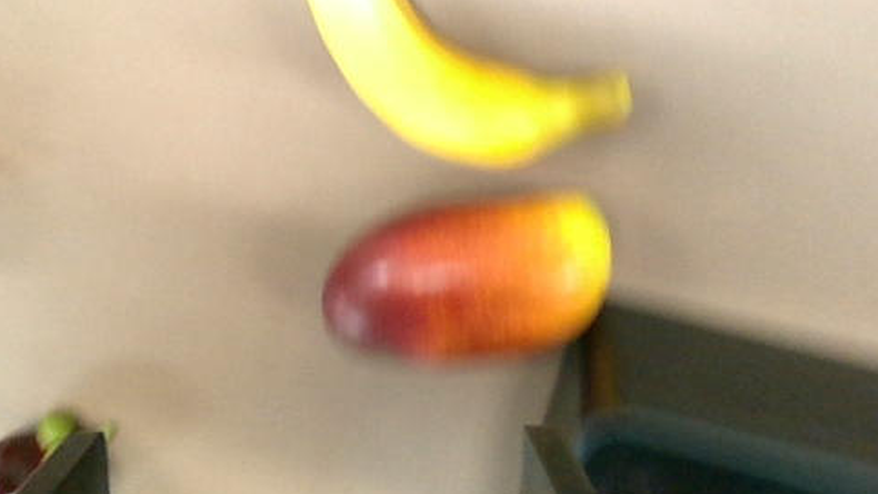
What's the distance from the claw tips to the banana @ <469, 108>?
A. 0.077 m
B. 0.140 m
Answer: B
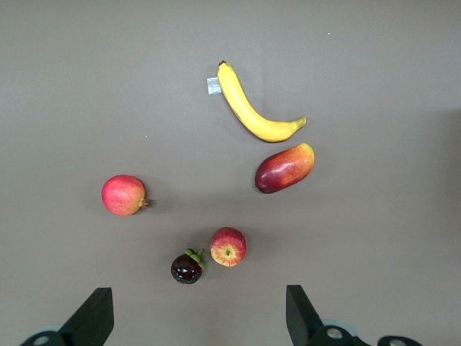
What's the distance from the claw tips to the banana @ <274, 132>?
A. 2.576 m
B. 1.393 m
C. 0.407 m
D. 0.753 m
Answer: C
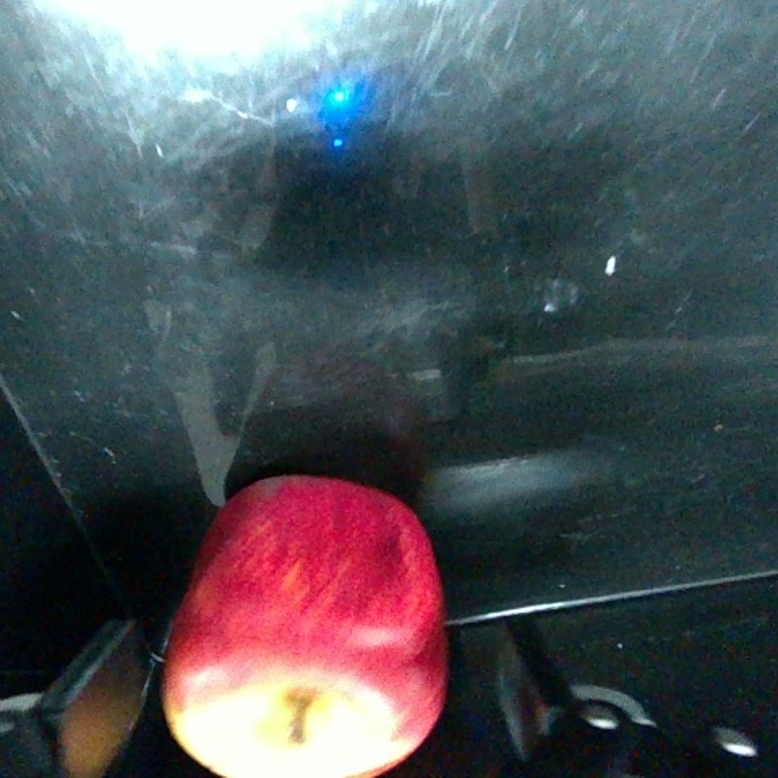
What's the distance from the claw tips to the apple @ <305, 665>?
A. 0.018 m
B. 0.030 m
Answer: B
